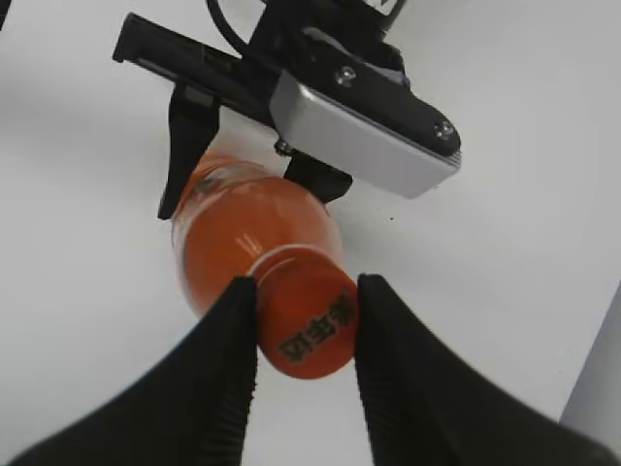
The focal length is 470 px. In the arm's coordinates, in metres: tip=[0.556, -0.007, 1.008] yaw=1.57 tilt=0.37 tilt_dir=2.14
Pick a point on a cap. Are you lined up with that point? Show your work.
Cap: at (310, 325)
Where the gripper would land: (308, 316)
Gap right in the image ≈ -0.003 m
Gap up in the image ≈ 0.001 m
Image right, in the arm's axes = (cos(yaw), sin(yaw)) = (cos(1.57), sin(1.57)) = (0.001, 1.000)
Image up, in the arm's axes = (-sin(yaw), cos(yaw)) = (-1.000, 0.001)
Move = gap right × image right + gap up × image up = -0.003 × (0.001, 1.000) + 0.001 × (-1.000, 0.001) = (-0.001, -0.003) m
Target = tip + move = (0.556, -0.007) + (-0.001, -0.003) = (0.555, -0.010) m
Length of the move = √((-0.001)² + (-0.003)²) = 0.003 m
Lined up (within 0.02 m)? 0.003 < 0.02, so yes
